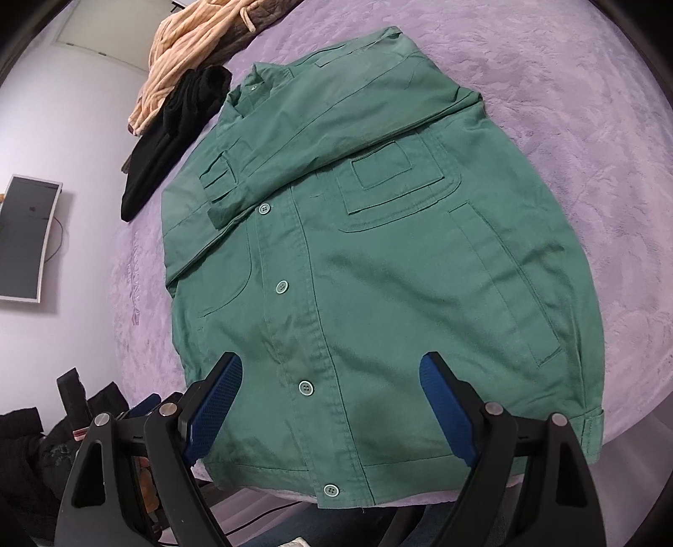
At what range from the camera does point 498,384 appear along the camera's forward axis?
148 millimetres

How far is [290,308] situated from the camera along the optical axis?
244 mm

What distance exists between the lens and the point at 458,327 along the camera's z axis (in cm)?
17.3

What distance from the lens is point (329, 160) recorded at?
256 millimetres

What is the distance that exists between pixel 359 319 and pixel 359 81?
27.6 centimetres

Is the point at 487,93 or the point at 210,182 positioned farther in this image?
the point at 210,182

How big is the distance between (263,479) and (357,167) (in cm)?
35.9

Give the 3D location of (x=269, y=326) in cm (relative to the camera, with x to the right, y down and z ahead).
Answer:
(-6.0, 4.0, 25.1)

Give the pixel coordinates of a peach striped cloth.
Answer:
(184,50)

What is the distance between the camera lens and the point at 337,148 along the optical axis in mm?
250

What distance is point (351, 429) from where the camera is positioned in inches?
7.68

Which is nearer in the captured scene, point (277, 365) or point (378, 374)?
point (378, 374)

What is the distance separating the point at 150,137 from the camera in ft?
1.732

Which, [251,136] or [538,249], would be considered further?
[251,136]

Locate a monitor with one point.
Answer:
(25, 240)

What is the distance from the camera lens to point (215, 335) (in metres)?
0.302

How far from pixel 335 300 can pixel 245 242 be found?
0.497ft

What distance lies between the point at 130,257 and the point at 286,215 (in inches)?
20.87

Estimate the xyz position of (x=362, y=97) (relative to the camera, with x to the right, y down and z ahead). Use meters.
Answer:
(0.037, -0.216, 0.238)
